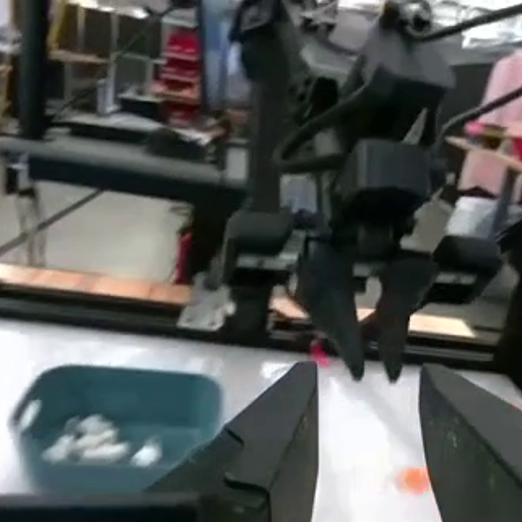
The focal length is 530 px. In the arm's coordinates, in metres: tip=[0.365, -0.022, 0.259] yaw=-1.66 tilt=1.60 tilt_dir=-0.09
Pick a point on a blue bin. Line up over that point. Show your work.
Blue bin: at (161, 404)
Going straight down, the gripper lands: below the picture
Error right in the picture ≈ -0.123 m
Error up in the picture ≈ 0.324 m
Picture right, in the arm's axes = (cos(yaw), sin(yaw)) = (cos(-1.66), sin(-1.66)) = (-0.089, -0.996)
Picture up, in the arm's axes = (-sin(yaw), cos(yaw)) = (0.996, -0.089)
Move = error right × picture right + error up × picture up = -0.123 × (-0.089, -0.996) + 0.324 × (0.996, -0.089) = (0.334, 0.094) m
Target = tip + move = (0.365, -0.022) + (0.334, 0.094) = (0.699, 0.072) m
Length of the move = √(0.334² + 0.094²) = 0.347 m
Lined up before moving (within 0.02 m)? 0.347 ≥ 0.02, so no
